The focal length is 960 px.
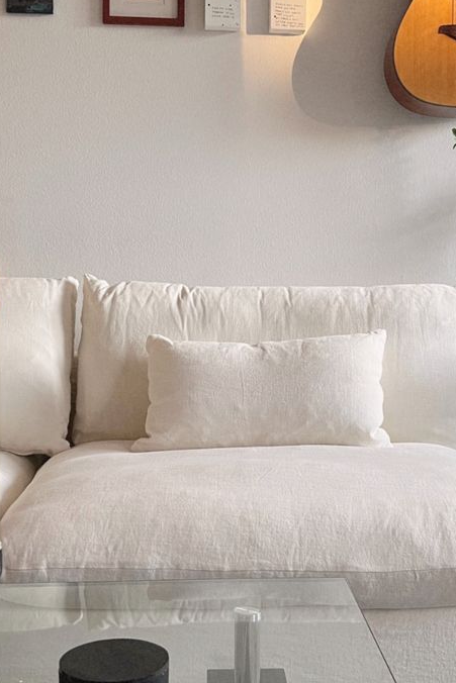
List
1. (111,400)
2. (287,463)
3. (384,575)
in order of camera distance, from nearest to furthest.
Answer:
1. (384,575)
2. (287,463)
3. (111,400)

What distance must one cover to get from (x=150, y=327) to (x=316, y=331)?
1.32ft

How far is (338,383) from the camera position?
2.10 metres

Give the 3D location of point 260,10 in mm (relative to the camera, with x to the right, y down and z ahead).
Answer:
(89, -905, 2641)

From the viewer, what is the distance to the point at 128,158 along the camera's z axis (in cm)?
266

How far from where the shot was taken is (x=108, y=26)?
2627 mm

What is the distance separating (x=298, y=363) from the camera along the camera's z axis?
213 cm

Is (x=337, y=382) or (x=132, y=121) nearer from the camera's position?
(x=337, y=382)

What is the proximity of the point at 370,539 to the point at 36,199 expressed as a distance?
1481 millimetres

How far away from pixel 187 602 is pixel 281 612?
0.13 metres

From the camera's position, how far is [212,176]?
2674mm

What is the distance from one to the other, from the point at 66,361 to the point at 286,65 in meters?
1.03

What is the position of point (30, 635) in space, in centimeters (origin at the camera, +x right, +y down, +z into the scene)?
(-25, 37, 121)

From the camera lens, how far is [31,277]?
261 centimetres

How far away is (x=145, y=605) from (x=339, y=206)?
5.42 ft

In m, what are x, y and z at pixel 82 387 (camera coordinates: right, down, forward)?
(-0.35, 0.11, 2.32)

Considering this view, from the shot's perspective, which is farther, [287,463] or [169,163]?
[169,163]

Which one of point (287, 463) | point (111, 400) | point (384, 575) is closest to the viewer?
point (384, 575)

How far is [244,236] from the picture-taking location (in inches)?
106

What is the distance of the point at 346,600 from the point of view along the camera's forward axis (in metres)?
1.34

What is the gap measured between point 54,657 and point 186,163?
5.81ft

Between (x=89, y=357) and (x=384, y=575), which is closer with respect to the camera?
(x=384, y=575)

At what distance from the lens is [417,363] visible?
7.54ft
